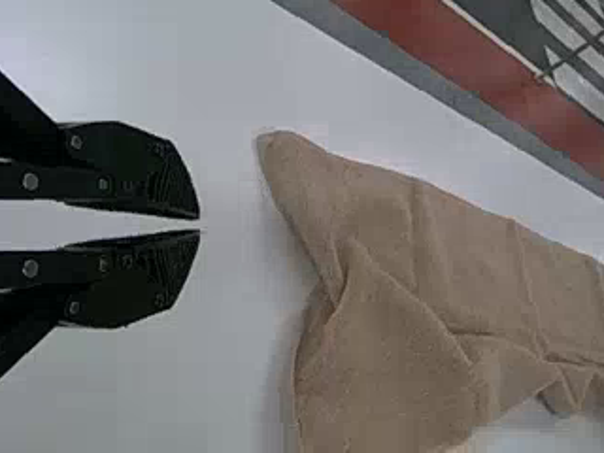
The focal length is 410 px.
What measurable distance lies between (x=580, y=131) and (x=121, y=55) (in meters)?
3.769

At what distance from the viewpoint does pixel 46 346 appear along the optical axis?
25.2 cm

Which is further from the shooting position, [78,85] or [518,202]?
[518,202]

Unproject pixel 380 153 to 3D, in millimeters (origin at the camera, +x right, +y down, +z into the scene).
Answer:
(93, -85, 475)

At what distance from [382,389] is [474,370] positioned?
11.6 cm

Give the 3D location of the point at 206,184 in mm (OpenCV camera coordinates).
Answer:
(-78, -35, 348)

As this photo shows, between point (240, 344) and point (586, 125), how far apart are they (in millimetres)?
4011

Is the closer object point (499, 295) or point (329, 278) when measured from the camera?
point (329, 278)

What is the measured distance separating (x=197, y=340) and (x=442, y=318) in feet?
0.821

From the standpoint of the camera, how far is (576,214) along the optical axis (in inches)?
26.48

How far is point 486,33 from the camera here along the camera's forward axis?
9.749 ft

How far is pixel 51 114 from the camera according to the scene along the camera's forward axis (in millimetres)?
308

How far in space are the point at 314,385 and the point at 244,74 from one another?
0.999 ft

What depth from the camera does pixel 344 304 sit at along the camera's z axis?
1.194 feet

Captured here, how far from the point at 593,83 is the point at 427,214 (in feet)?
15.220

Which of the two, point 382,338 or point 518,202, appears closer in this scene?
point 382,338

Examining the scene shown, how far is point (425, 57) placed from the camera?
91.46 inches

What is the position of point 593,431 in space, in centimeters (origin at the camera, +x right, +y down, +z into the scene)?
(35.3, 24.9, 46.3)

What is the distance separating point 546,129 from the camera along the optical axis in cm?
280.7

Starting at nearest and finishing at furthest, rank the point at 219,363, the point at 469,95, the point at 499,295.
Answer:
the point at 219,363, the point at 499,295, the point at 469,95

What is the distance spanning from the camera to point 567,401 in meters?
0.460

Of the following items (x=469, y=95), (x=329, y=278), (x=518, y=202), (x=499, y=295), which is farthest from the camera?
(x=469, y=95)

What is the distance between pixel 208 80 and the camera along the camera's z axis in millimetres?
394
